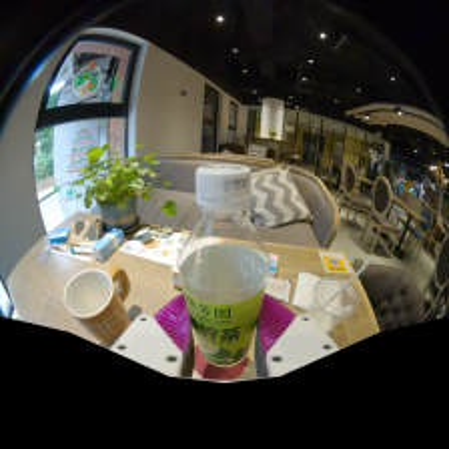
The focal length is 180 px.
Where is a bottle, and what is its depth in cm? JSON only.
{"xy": [223, 265], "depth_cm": 8.1}
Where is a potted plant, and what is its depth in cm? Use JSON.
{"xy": [115, 185], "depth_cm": 41.6}
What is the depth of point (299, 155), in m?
4.796
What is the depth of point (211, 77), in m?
2.723
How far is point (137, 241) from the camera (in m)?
0.481
